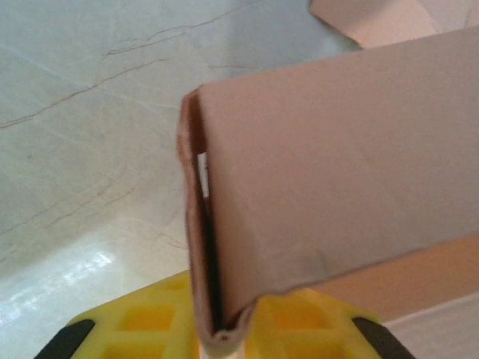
(1) What left-right shift would put the TCP in line with the paper box at [378, 10] (mm)?
Solution: Right 85 mm
(2) Teleop check — nudging the hand 90 mm forward, would it still be short of the paper box at [378, 10]? (yes/no)
Solution: Yes
(3) What is the vertical displacement of the paper box at [378, 10] from the gripper axis in the tool frame (mm)?
Solution: Up 76 mm
